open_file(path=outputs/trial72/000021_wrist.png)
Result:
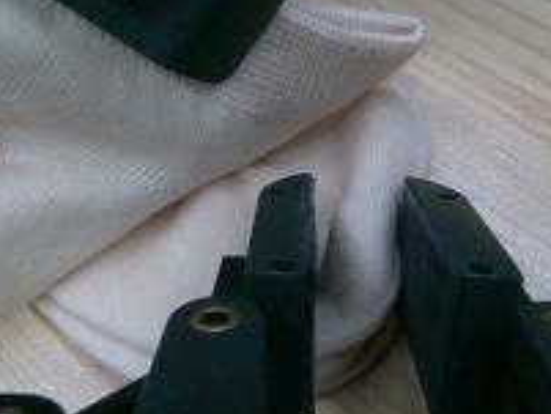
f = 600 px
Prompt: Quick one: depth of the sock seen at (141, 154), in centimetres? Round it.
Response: 9 cm

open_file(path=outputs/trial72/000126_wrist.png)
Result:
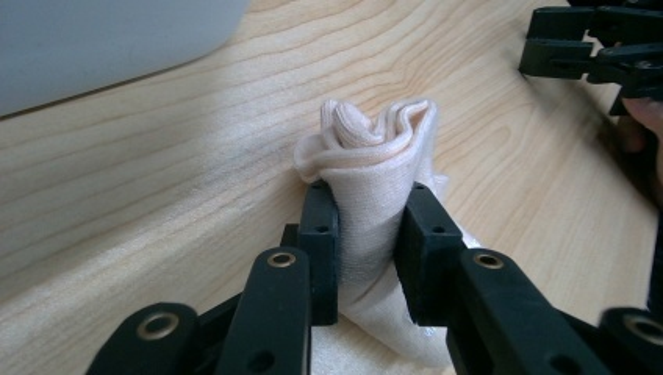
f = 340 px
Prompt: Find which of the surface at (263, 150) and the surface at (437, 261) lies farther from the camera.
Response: the surface at (263, 150)

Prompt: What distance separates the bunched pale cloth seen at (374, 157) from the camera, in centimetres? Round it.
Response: 9 cm

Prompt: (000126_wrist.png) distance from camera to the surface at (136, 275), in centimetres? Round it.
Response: 9 cm

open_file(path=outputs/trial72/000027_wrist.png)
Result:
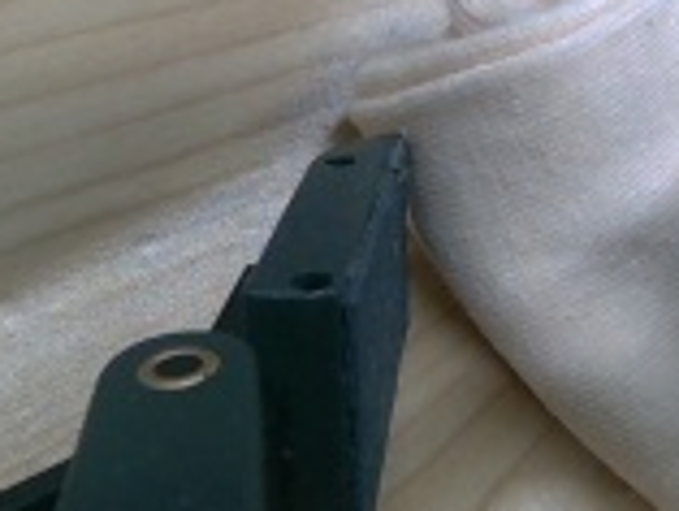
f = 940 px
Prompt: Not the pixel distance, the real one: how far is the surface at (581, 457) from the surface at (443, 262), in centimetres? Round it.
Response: 3 cm

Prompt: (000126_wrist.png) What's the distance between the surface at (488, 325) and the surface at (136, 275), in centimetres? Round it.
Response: 8 cm

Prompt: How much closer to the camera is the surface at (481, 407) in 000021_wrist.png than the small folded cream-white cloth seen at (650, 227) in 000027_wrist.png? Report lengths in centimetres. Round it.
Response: 2 cm

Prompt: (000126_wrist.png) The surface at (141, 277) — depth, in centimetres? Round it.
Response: 9 cm

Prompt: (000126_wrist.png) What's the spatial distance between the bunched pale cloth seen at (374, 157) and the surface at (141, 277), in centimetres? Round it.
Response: 7 cm

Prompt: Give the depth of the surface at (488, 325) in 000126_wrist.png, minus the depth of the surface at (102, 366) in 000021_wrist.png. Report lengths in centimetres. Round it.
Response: -4 cm

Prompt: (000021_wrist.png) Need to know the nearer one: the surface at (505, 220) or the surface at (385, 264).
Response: the surface at (385, 264)

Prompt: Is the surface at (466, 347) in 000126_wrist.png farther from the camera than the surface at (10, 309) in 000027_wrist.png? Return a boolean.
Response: false

